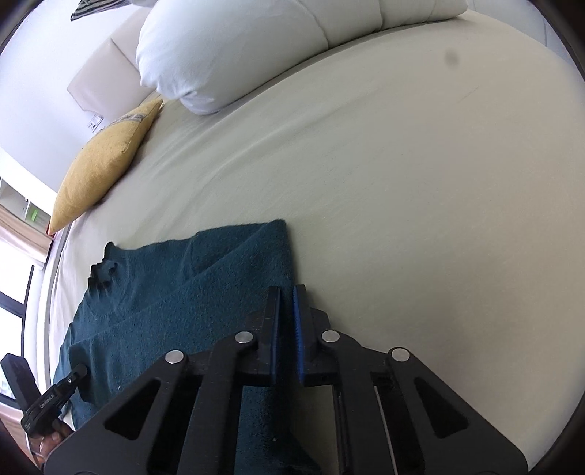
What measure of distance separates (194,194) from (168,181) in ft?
0.27

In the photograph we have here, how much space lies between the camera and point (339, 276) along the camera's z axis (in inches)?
4.75

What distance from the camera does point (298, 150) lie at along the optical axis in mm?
176

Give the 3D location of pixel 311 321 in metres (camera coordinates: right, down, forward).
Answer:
(0.010, 0.033, 0.084)

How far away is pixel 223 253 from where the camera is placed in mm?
157

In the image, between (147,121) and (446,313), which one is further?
(147,121)

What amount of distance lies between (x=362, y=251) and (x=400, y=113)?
0.407ft

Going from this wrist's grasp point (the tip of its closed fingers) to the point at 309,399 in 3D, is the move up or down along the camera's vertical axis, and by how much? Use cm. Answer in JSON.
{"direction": "down", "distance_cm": 4.9}

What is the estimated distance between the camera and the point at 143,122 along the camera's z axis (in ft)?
1.72

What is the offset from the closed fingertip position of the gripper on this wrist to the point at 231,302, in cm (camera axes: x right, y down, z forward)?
(-3.6, 0.4, 0.4)

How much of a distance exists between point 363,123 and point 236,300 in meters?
0.16

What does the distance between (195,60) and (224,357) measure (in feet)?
1.05

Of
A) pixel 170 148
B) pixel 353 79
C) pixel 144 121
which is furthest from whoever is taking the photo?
pixel 144 121

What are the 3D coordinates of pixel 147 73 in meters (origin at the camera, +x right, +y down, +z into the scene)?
(-0.214, -0.250, 0.226)

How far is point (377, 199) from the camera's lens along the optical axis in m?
0.13

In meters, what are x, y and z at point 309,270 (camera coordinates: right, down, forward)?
(0.013, 0.019, 0.130)

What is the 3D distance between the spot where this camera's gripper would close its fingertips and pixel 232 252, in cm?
5.1

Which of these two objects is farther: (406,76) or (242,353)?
(406,76)

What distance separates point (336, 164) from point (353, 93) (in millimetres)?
95

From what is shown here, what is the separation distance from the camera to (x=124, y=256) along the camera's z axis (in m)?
0.22

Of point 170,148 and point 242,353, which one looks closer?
point 242,353

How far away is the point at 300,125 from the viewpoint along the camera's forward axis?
0.617ft

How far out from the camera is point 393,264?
0.363ft

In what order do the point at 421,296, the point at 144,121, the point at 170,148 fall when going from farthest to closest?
1. the point at 144,121
2. the point at 170,148
3. the point at 421,296

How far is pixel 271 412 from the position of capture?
0.09m

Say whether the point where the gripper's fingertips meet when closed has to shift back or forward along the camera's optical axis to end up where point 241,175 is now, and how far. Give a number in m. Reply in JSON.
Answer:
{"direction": "forward", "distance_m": 0.061}

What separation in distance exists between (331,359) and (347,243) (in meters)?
0.07
